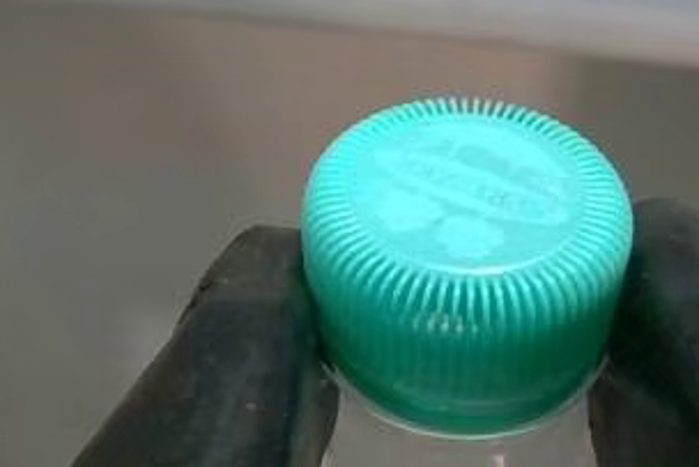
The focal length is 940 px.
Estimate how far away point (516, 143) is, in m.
0.090
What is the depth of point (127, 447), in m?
0.063
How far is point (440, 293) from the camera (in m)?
0.076
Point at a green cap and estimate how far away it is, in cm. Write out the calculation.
Location: (467, 226)
Edge pixels: (306, 266), (624, 266)
Span in the image = 624 - 306 = 318 px
Physical span ≈ 2.8 cm
Depth = focal length * physical span / span in the image = 940 * 2.8 / 318 = 8.3 cm
